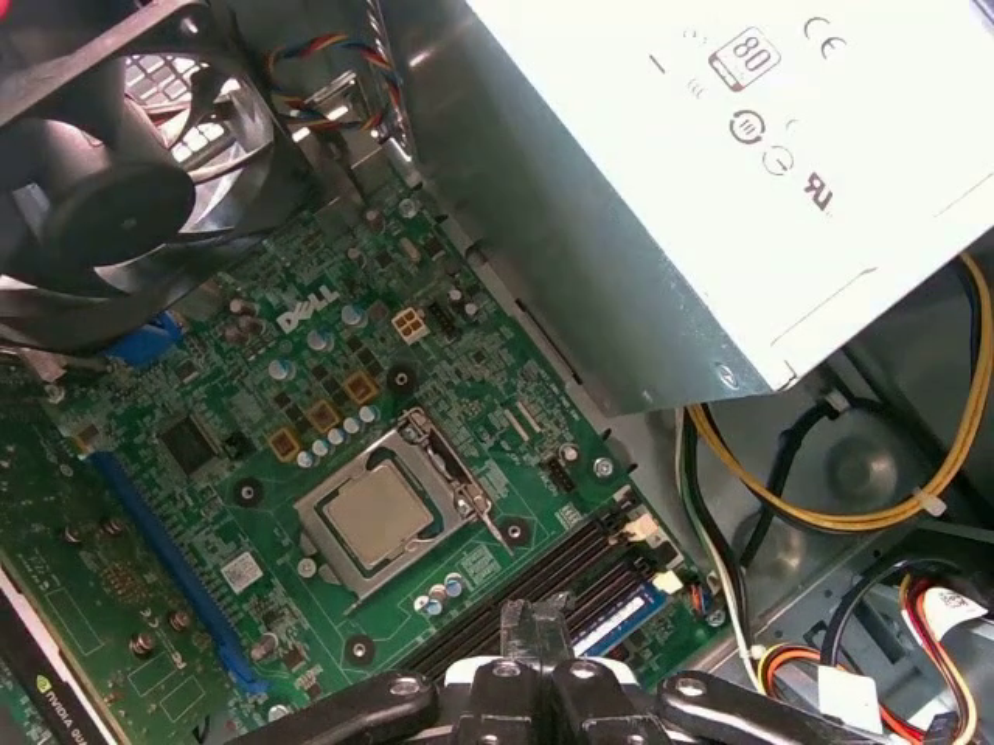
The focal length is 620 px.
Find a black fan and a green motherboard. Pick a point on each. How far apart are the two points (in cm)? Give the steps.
Black fan: pixel (112, 232), depth ≈ 15.0 cm
Green motherboard: pixel (367, 464), depth ≈ 23.9 cm
Difference across the image ≈ 8.3 cm
Depth difference = 23.9 − 15.0 = 8.9 cm
Straight-line distance = √(difference across the image² + depth difference²) = √(8.3² + 8.9²) = 12.2 cm
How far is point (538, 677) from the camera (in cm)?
10.9
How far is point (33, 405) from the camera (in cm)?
22.0
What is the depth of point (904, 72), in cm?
11.2
